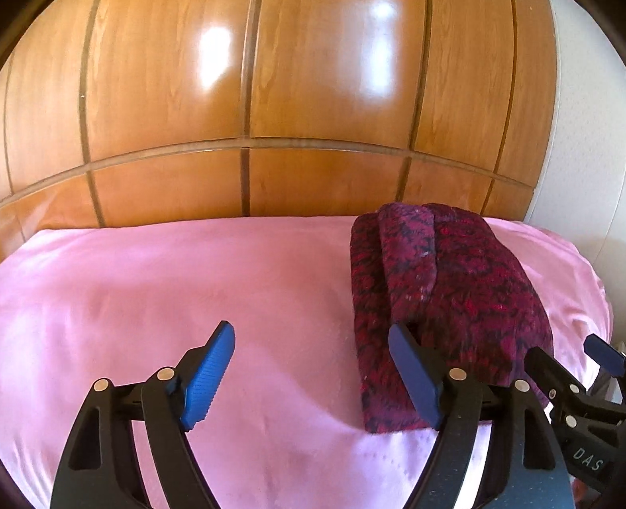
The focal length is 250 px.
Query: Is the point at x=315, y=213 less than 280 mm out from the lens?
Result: No.
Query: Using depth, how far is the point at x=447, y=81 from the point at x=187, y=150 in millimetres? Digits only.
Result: 628
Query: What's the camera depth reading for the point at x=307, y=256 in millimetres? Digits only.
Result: 401
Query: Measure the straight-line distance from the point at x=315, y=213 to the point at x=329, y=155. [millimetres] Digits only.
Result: 145
